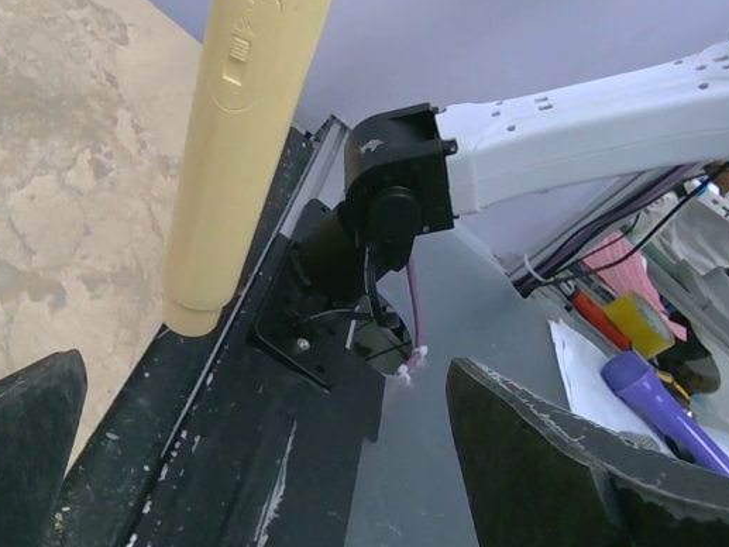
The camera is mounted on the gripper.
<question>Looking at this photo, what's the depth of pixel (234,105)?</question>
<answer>180 mm.</answer>
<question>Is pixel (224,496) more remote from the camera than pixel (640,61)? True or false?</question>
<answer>False.</answer>
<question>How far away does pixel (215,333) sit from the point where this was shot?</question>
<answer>383 mm.</answer>
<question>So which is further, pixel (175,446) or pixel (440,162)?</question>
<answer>Pixel (440,162).</answer>
